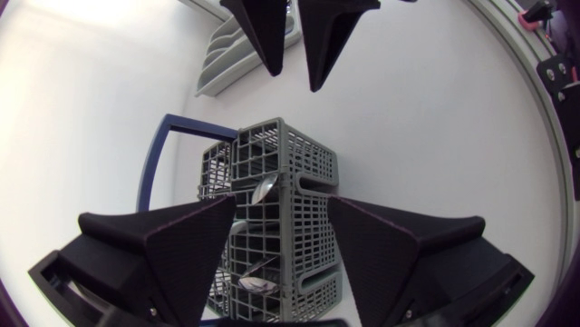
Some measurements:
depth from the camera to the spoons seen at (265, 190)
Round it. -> 7 in
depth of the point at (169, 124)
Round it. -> 6 in
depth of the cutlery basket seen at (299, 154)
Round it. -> 8 in
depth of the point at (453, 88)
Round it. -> 7 in
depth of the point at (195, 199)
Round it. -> 20 in
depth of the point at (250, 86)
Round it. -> 18 in
